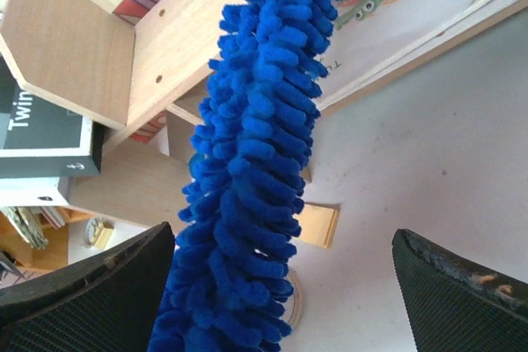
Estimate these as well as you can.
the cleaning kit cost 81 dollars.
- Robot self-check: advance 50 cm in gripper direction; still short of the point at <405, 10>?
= No
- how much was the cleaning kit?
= 81 dollars
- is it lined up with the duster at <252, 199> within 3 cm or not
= Yes
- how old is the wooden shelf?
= can't tell from the photo
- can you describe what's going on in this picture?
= a fluffy blue duster hangs down between two dark gripper fingers, over a pale surface. on the left there are light wooden shelves holding a dark box or book and some other items. the whole view is tilted.
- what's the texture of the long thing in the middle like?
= it's fluffy, covered in lots of soft, stubby strands.
